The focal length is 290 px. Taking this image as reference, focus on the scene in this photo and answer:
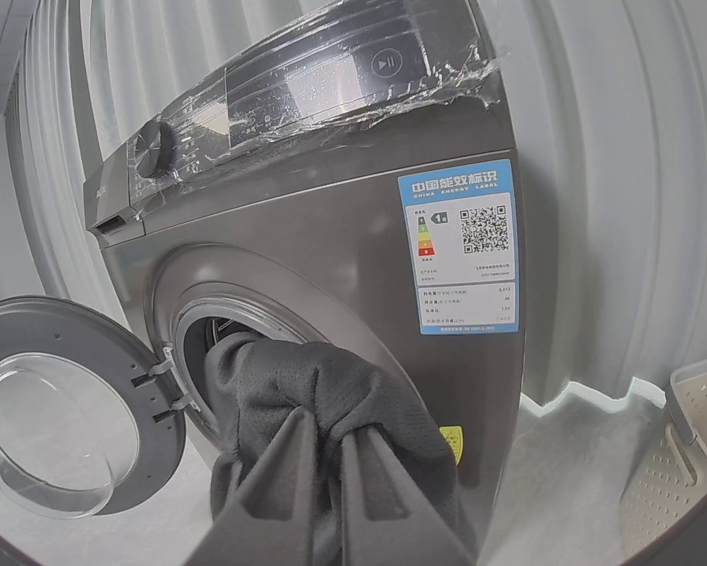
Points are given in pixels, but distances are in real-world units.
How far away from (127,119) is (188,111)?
111.5 cm

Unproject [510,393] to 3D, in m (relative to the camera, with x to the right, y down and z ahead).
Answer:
(0.120, 0.084, 0.202)

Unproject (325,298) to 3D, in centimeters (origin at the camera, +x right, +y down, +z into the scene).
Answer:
(-2.3, 1.2, 23.4)

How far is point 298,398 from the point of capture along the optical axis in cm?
8.6

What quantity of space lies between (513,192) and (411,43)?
103 millimetres

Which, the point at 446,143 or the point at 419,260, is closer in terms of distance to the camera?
the point at 446,143

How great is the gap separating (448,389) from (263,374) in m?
0.174

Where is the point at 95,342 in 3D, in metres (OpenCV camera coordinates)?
(-0.387, 0.101, 0.335)

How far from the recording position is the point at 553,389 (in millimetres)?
725

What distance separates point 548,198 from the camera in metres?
0.553

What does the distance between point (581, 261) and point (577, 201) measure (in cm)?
14.3

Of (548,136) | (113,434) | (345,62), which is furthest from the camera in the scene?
(548,136)

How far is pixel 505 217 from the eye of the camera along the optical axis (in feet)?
0.518

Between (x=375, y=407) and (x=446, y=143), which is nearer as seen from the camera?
(x=375, y=407)

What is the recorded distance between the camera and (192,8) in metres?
0.608

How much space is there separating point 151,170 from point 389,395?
0.283 meters

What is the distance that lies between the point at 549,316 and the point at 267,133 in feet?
2.444

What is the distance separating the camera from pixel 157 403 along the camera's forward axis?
1.310ft

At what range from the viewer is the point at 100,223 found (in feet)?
1.087

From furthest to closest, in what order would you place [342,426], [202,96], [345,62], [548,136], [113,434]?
1. [548,136]
2. [113,434]
3. [202,96]
4. [345,62]
5. [342,426]

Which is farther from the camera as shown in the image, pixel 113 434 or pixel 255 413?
pixel 113 434

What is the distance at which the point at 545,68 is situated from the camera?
44.0 cm

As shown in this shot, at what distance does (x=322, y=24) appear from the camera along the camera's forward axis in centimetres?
14.6
